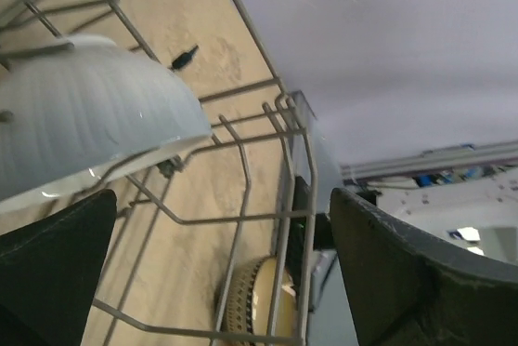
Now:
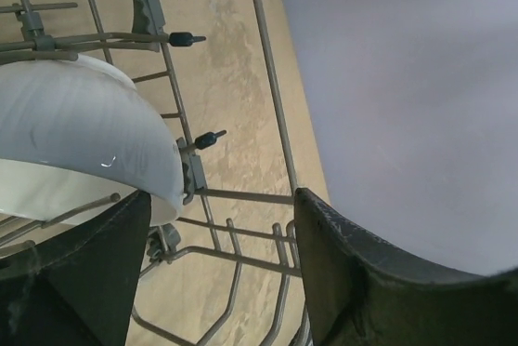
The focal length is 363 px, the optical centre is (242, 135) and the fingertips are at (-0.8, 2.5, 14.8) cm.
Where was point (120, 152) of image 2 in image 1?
[174, 116]
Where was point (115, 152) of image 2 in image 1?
[171, 118]
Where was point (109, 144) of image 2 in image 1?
[164, 114]
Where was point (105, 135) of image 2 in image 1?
[158, 109]
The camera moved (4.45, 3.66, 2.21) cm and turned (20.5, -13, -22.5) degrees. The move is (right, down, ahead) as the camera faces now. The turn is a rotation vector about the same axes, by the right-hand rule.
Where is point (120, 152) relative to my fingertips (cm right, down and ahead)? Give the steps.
In image 1: (174, 116)
Lens distortion: small
Corrected for the turn = (174, 116) rotated by (-20.5, 13, 22.5) degrees = (242, 236)
Shift in x = 242 - 120 = 122 px
Pixels from centre = 242 - 242 = 0 px
Depth = (focal length * move right - pixels from centre * move ahead) / shift = (363 * 4.45 - 0 * 2.21) / 122 = (1615.35 - 0) / 122 = 1615.35 / 122 = 13.2 cm
Right of the camera = (x - centre x) * depth / focal length = (120 - 242) * 13.2 / 363 = -4.4 cm
Down from the camera = (y - centre y) * depth / focal length = (152 - 135) * 13.2 / 363 = 0.6 cm
From the fingertips = (right, down, depth) - fingertips = (-4.4, 0.6, 13.2) - (-0.8, 2.5, 14.8) = (-3.6, -1.9, -1.6) cm
Between the fingers? no
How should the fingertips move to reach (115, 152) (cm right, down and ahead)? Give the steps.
In image 1: (171, 118)
Lens distortion: small
Corrected for the turn = (171, 118) rotated by (-20.5, 13, 22.5) degrees = (238, 237)
Shift in x = 238 - 115 = 123 px
Pixels from centre = 238 - 242 = -4 px
Depth = (focal length * move right - pixels from centre * move ahead) / shift = (363 * 4.45 - (-4) * 2.21) / 123 = (1615.35 - (-8.84)) / 123 = 1624.19 / 123 = 13.2 cm
Right of the camera = (x - centre x) * depth / focal length = (115 - 242) * 13.2 / 363 = -4.6 cm
Down from the camera = (y - centre y) * depth / focal length = (152 - 135) * 13.2 / 363 = 0.6 cm
From the fingertips = (right, down, depth) - fingertips = (-4.6, 0.6, 13.2) - (-0.8, 2.5, 14.8) = (-3.8, -1.9, -1.6) cm
Between the fingers? no
